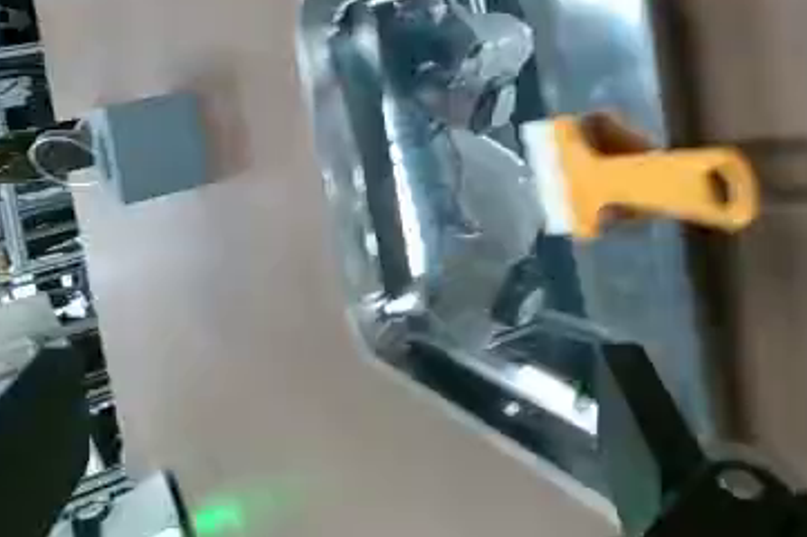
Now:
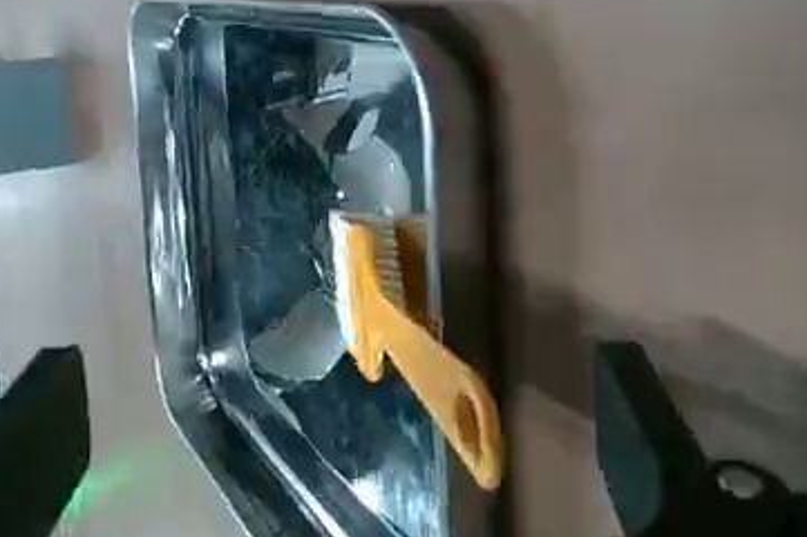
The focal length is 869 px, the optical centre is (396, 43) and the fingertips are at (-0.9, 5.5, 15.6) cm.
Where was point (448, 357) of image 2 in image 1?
[686, 154]
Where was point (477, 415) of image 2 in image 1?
[725, 177]
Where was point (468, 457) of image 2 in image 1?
[715, 214]
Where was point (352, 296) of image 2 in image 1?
[557, 181]
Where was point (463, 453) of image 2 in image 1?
[709, 214]
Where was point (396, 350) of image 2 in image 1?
[620, 189]
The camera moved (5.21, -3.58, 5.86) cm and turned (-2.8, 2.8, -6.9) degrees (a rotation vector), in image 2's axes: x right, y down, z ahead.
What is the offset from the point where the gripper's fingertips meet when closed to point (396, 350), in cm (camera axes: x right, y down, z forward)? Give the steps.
Same point in image 1: (620, 189)
Lens distortion: small
With the camera's turn undone = (620, 189) rotated by (2.8, -2.8, 6.9) degrees = (558, 167)
Disparity in y = 167 - 350 = -183 px
Pixels from centre = 167 - 43 = 124 px
Depth = (focal length × move down - pixels from centre × move ahead) / disparity = (869 × (-3.58) - 124 × 5.86) / (-183) = (-3111.02 - 726.64) / (-183) = -3837.66 / (-183) = 21.0 cm
Right of the camera = (x - centre x) × depth / focal length = (396 - 396) × 21.0 / 869 = 0.0 cm
Down from the camera = (y - centre y) × depth / focal length = (350 - 43) × 21.0 / 869 = 7.4 cm
From the fingertips = (right, down, depth) - fingertips = (0.0, 7.4, 21.0) - (-0.9, 5.5, 15.6) = (0.9, 1.9, 5.4) cm
Would closing now pinch that exact spot? no
